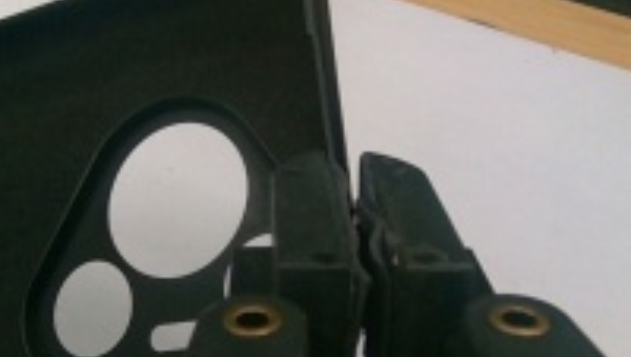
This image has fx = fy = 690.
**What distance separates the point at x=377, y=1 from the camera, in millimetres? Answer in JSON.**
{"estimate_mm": 401}

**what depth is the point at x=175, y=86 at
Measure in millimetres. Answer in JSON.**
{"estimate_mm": 103}

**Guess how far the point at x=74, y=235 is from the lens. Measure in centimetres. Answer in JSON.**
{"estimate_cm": 10.7}

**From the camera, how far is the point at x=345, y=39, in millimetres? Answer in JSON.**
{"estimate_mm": 370}

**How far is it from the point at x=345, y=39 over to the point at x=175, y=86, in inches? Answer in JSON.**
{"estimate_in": 10.9}

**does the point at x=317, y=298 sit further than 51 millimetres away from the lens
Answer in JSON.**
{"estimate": true}

